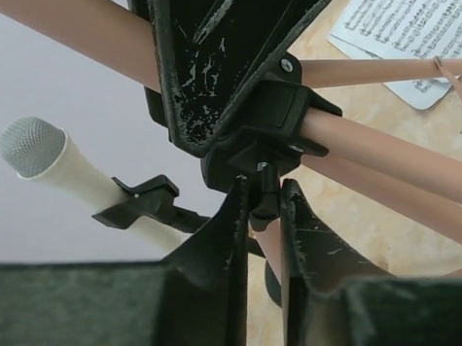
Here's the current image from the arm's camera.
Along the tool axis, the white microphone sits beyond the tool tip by 0.117 m.
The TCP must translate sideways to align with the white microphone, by 0.177 m left.
